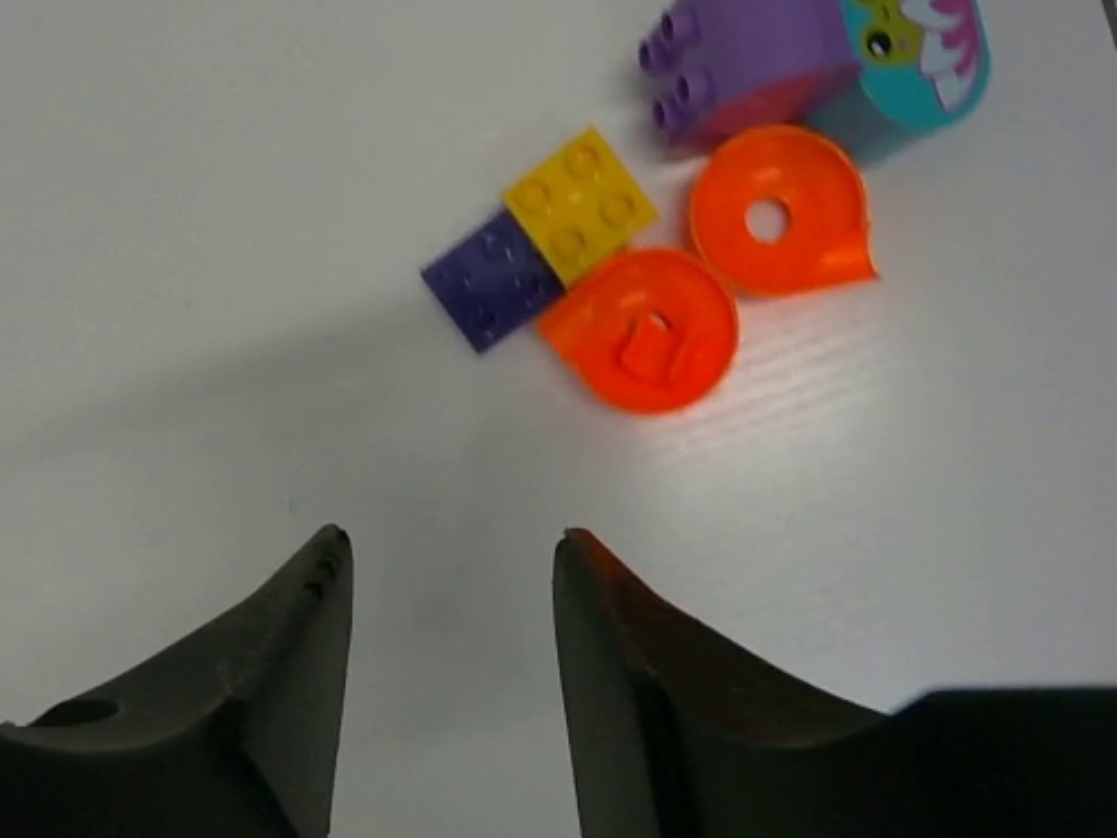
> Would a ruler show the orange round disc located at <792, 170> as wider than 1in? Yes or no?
Yes.
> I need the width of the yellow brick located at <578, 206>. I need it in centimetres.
3.0
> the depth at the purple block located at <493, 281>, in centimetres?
25.9
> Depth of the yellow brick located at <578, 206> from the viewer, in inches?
9.3
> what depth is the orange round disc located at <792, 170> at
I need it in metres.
0.243
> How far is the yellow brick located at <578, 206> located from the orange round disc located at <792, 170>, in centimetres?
6.2
